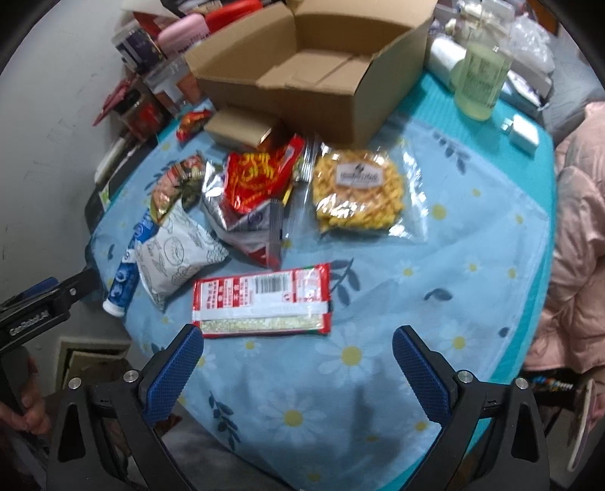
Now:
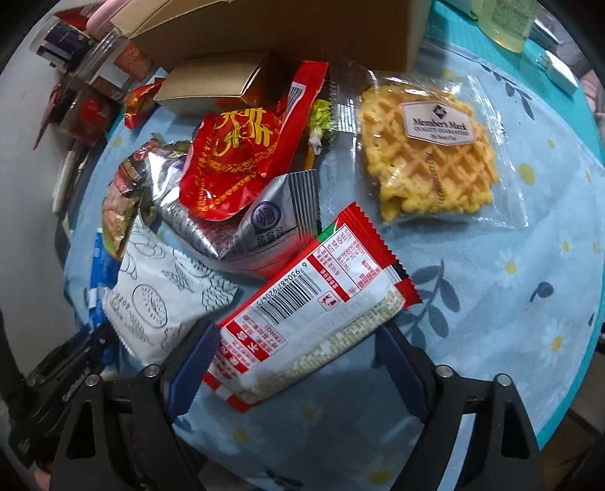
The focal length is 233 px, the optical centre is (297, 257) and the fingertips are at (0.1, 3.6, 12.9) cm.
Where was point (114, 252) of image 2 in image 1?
[156, 219]
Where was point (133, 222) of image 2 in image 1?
[174, 204]
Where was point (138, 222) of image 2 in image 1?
[179, 204]
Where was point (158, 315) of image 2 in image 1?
[177, 257]
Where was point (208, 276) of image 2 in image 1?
[214, 244]
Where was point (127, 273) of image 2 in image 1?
[166, 229]
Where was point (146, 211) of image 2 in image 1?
[184, 199]
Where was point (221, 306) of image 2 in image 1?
[216, 261]
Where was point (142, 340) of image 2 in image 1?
[160, 272]
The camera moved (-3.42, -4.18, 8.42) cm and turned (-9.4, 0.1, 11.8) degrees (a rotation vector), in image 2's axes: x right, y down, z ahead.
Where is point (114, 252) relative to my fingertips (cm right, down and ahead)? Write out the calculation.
Same point in image 1: (156, 219)
Lens distortion: noticeable, but triangulation still works here
With the camera's turn undone = (156, 219) rotated by (9.4, -0.1, -11.8) degrees = (142, 210)
Shift in y = 210 - 252 = -42 px
Pixels from centre = 210 - 257 = -47 px
Depth = (focal length × move down - pixels from centre × move ahead) / shift = (233 × (-4.18) - (-47) × 8.42) / (-42) = (-973.94 - (-395.74)) / (-42) = -578.2 / (-42) = 13.8 cm
Right of the camera ≈ -14.0 cm
Down from the camera ≈ -0.3 cm
Offset = (right, down, depth) - fingertips = (-14.0, -0.3, 13.8) - (0.1, 3.6, 12.9) = (-14.1, -3.9, 0.9) cm
Between the fingers? no
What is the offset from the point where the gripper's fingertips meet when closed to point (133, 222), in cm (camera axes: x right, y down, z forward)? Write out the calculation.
Same point in image 1: (174, 204)
Lens distortion: noticeable, but triangulation still works here
With the camera's turn undone = (174, 204) rotated by (9.4, -0.1, -11.8) degrees = (156, 190)
Shift in y = 190 - 222 = -32 px
Pixels from centre = 190 - 257 = -67 px
Depth = (focal length × move down - pixels from centre × move ahead) / shift = (233 × (-4.18) - (-67) × 8.42) / (-32) = (-973.94 - (-564.14)) / (-32) = -409.8 / (-32) = 12.8 cm
Right of the camera ≈ -11.1 cm
Down from the camera ≈ -2.3 cm
Offset = (right, down, depth) - fingertips = (-11.1, -2.3, 12.8) - (0.1, 3.6, 12.9) = (-11.2, -5.9, -0.1) cm
Between the fingers? no
